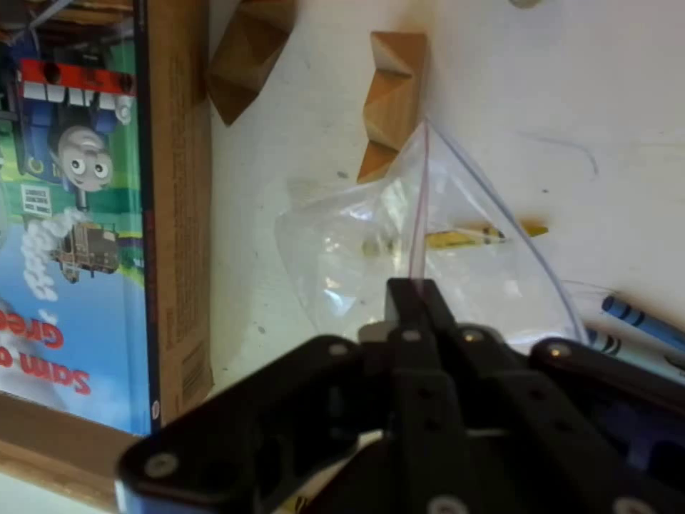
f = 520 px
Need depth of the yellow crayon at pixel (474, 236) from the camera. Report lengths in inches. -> Roughly 9.6 inches from the viewpoint.
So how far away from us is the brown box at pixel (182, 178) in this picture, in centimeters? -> The depth is 24.1 centimeters.
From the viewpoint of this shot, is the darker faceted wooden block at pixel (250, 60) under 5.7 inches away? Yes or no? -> No
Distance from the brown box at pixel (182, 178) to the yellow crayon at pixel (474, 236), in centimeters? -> That's roughly 13.8 centimeters.
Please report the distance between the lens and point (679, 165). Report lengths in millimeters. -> About 222 millimeters from the camera.
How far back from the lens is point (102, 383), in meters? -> 0.263 meters.
